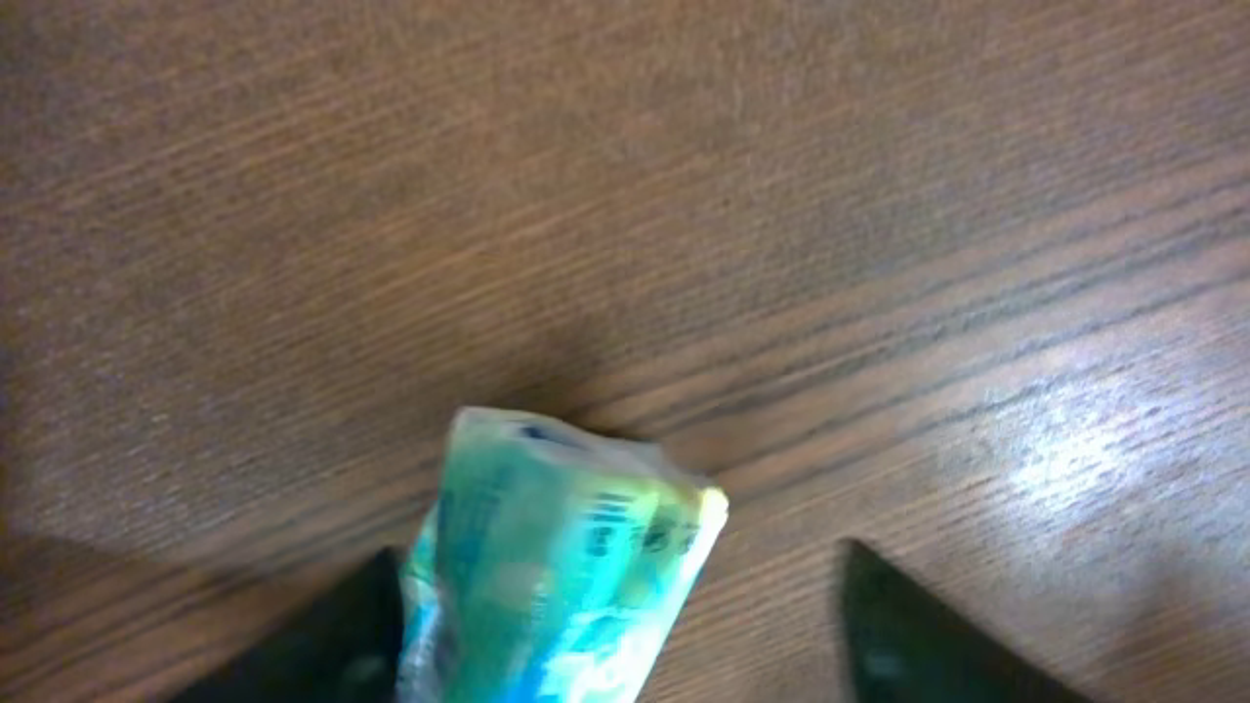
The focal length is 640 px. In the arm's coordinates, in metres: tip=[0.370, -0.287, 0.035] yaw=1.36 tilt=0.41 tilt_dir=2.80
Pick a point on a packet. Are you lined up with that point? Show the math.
Packet: pixel (561, 547)
Going straight down, the gripper lands at: (618, 565)
Gap right in the picture ≈ -0.009 m
Gap up in the picture ≈ 0.003 m
Picture right, in the arm's axes = (cos(yaw), sin(yaw)) = (cos(1.36), sin(1.36)) = (0.209, 0.978)
Picture up, in the arm's axes = (-sin(yaw), cos(yaw)) = (-0.978, 0.209)
Move = gap right · picture right + gap up · picture up = -0.009 · (0.209, 0.978) + 0.003 · (-0.978, 0.209) = (-0.005, -0.008) m
Goal = tip + move = (0.370, -0.287) + (-0.005, -0.008) = (0.365, -0.295) m
Length of the move = √((-0.005)² + (-0.008)²) = 0.009 m
Lined up (within 0.02 m)? 0.009 < 0.02, so yes
